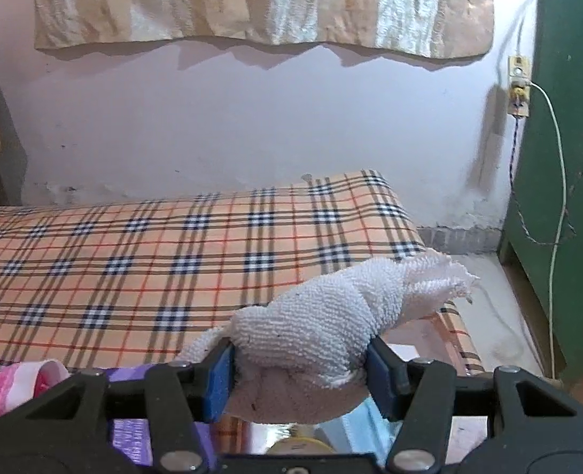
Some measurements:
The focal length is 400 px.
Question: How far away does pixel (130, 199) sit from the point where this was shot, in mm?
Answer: ~1234 millimeters

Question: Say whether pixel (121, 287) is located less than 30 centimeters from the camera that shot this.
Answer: no

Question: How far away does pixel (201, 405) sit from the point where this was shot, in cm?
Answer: ~8.7 centimeters

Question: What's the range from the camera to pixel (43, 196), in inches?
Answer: ~49.2 inches

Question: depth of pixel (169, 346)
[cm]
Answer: ~40.1 centimeters

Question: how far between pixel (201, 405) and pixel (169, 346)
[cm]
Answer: ~34.1 centimeters

